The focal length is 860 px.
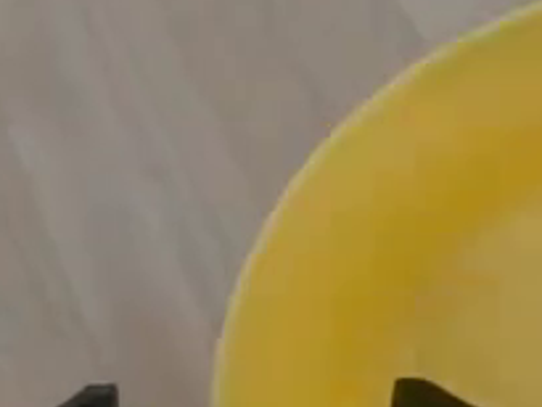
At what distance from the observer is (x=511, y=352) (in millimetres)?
151

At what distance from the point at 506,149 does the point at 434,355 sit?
37mm

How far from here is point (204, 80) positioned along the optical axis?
0.194 meters

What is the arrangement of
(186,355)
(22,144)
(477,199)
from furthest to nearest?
(22,144), (186,355), (477,199)

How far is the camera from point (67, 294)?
183mm

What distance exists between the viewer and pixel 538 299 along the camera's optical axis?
6.01 inches

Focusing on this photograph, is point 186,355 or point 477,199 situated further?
point 186,355

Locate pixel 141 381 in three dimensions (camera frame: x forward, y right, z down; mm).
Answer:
(171, -27, 37)

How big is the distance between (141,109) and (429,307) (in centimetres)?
8.1

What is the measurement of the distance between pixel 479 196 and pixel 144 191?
2.90 inches

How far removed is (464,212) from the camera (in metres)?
0.149

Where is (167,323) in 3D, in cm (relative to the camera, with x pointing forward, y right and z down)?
(17.5, -2.2, 2.5)

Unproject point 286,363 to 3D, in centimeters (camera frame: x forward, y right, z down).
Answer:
(13.5, 0.2, 2.5)

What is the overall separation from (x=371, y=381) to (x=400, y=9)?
0.083 meters

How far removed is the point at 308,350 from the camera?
13.8 centimetres

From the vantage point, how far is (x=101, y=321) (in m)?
0.178

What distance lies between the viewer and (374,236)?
0.467 ft

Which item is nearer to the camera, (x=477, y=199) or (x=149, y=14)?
(x=477, y=199)

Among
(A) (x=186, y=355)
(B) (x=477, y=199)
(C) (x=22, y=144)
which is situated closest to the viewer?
(B) (x=477, y=199)

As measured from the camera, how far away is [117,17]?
0.677 feet

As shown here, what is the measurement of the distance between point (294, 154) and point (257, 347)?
0.060m

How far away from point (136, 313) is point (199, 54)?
0.200 ft
